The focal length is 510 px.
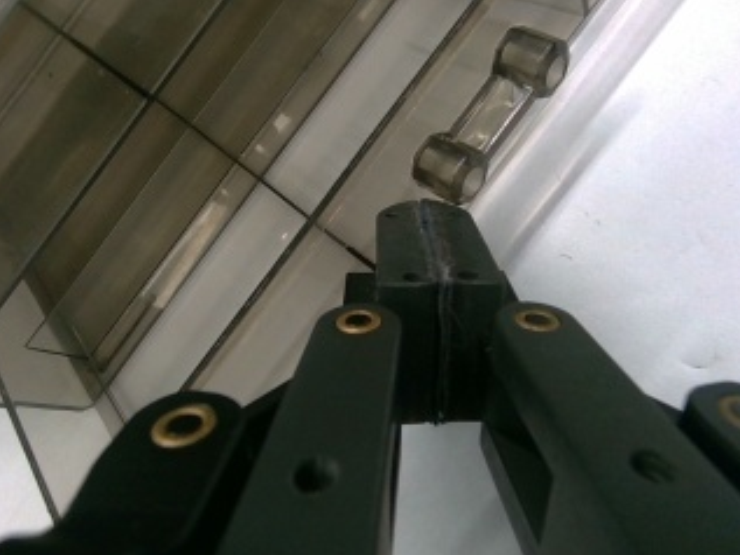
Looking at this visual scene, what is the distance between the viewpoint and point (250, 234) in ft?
0.45

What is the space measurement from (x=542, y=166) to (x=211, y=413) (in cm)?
8.1

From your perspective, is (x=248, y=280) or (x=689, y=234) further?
(x=248, y=280)

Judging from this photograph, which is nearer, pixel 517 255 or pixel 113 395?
pixel 517 255

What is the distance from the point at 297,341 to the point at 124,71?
0.224 ft

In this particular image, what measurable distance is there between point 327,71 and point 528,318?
96 millimetres

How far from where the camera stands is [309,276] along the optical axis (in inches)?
4.92

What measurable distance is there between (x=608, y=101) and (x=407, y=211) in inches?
1.90

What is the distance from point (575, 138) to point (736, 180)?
0.03 m

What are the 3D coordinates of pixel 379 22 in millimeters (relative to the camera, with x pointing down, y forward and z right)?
(-71, 141, 3)

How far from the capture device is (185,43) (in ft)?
0.36

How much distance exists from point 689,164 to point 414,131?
60 mm

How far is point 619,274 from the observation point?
3.59 inches

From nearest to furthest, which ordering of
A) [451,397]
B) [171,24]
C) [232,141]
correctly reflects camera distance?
[451,397]
[171,24]
[232,141]

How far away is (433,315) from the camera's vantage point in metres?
0.08

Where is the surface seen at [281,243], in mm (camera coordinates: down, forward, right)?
(-9, 132, -23)

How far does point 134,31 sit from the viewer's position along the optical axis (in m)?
0.10

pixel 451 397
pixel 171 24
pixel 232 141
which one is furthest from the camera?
pixel 232 141

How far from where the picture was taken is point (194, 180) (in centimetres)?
13.3

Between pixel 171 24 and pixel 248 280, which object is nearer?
pixel 171 24

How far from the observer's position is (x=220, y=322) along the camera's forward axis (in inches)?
5.26

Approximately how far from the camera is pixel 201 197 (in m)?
0.14

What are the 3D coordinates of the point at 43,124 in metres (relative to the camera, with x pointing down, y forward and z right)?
(-0.030, 0.103, -0.065)
